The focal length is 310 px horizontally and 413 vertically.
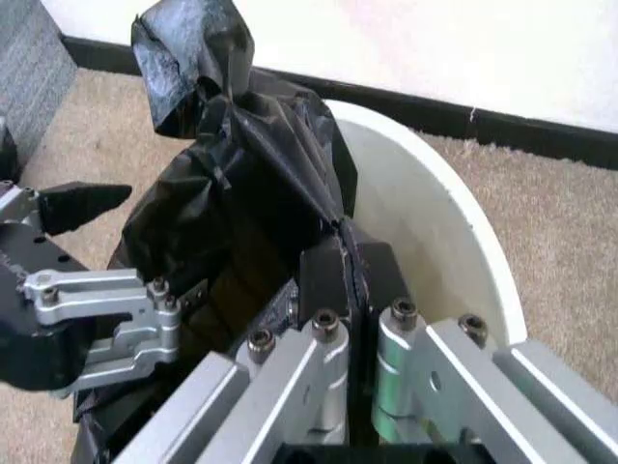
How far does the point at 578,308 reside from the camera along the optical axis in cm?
43.7

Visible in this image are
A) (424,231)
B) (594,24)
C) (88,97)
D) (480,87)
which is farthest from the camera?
(88,97)

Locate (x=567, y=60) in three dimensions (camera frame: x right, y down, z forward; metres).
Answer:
(0.337, -0.167, 0.407)

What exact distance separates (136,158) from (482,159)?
0.62m

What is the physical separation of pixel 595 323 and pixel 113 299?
1.857 feet

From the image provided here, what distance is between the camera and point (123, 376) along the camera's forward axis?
0.16 meters

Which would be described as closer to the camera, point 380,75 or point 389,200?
point 389,200

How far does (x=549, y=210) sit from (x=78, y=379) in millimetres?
602

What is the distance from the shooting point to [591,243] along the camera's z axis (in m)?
0.47

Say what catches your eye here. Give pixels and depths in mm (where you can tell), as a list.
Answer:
- garbage bag (241, 184)
- trash bin (435, 232): 234 mm

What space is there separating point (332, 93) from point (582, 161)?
1.370 feet

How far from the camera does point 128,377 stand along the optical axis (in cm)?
15.8

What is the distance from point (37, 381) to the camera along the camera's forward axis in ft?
0.44

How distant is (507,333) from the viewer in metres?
0.17

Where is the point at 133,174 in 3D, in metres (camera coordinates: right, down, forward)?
(-0.320, -0.079, 0.571)

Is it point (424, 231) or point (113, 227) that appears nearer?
point (424, 231)

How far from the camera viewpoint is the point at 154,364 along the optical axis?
0.17 m

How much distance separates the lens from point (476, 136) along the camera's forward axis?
531 mm
